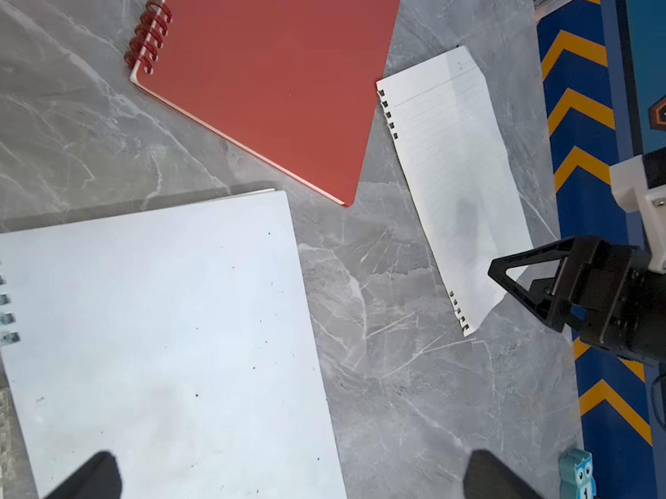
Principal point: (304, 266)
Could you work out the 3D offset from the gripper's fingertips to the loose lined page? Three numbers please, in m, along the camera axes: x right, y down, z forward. [0.170, -0.144, 0.291]
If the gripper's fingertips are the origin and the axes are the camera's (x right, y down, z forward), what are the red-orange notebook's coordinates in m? [-0.015, -0.201, 0.186]
